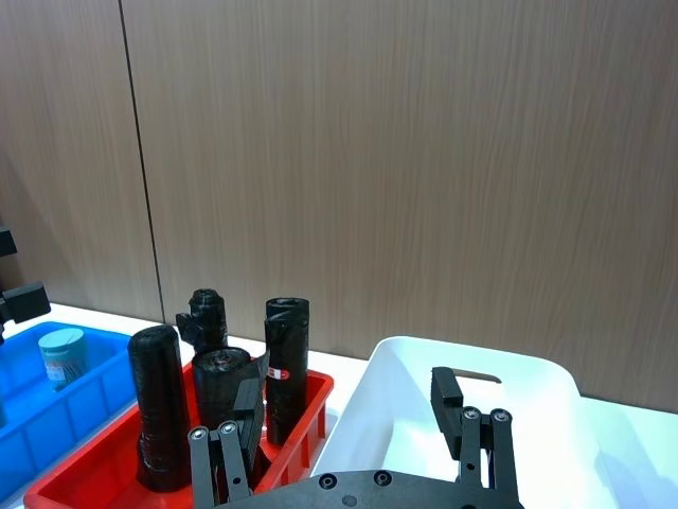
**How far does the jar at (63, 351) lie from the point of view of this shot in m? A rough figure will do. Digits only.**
0.51

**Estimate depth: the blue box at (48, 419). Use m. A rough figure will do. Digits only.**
0.43

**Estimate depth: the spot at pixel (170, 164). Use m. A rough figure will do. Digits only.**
0.65

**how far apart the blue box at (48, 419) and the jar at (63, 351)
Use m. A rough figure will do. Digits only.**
0.11

